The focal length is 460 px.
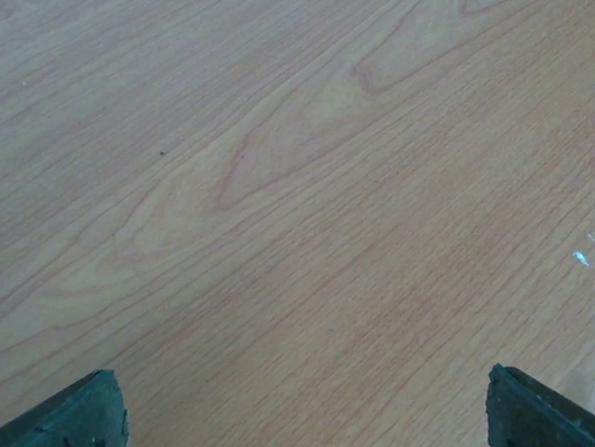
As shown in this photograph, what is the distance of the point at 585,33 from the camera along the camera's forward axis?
280 mm

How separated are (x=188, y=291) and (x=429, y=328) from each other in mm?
105

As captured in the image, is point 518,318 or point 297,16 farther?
point 297,16

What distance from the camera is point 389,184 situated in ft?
0.746

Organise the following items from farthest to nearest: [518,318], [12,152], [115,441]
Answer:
[12,152] > [518,318] > [115,441]

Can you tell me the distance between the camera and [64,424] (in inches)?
2.87

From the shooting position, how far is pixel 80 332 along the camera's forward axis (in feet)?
0.624

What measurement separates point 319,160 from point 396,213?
4.7cm

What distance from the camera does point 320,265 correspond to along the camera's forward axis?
8.16 inches

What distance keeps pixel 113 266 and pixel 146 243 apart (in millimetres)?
17

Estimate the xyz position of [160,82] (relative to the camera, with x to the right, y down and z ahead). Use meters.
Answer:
(-0.075, -0.078, 0.252)

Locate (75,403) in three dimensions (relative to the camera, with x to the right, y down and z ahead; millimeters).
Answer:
(-38, 31, 77)

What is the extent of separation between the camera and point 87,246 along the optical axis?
20.8 cm

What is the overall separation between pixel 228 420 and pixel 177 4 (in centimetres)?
24.0

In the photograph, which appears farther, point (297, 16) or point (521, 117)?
point (297, 16)

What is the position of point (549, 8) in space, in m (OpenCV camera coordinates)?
(0.160, -0.136, 0.289)

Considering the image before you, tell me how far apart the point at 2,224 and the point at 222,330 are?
117 millimetres

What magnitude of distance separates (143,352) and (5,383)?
0.181ft

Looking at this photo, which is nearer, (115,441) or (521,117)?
(115,441)

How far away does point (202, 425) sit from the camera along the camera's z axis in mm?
176

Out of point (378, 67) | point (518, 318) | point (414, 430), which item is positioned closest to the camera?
point (414, 430)

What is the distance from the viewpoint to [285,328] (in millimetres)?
194

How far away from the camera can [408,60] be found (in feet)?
0.869
